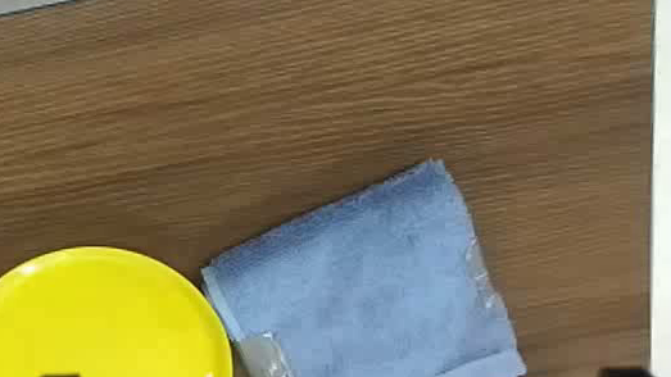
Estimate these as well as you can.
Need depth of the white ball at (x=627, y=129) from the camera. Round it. I can't spot any white ball.
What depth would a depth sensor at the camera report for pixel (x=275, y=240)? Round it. 24 inches
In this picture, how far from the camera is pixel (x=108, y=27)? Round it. 22 inches
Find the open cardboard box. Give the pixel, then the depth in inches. This image doesn't seem to have an open cardboard box in it.
